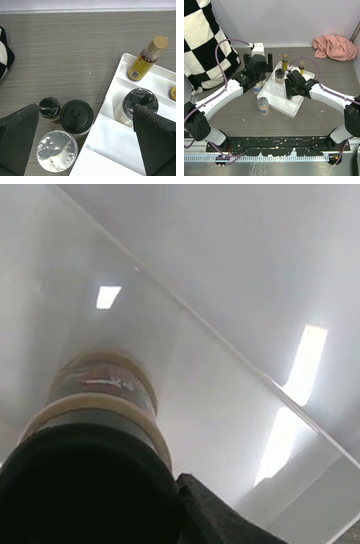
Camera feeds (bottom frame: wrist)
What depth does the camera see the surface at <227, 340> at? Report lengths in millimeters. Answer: 221 millimetres
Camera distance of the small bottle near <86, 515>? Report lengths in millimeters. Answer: 112 millimetres
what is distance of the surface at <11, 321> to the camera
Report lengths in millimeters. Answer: 215 millimetres
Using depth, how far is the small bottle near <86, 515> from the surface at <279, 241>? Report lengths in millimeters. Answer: 139 millimetres
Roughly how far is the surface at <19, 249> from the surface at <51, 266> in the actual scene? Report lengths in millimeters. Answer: 13 millimetres
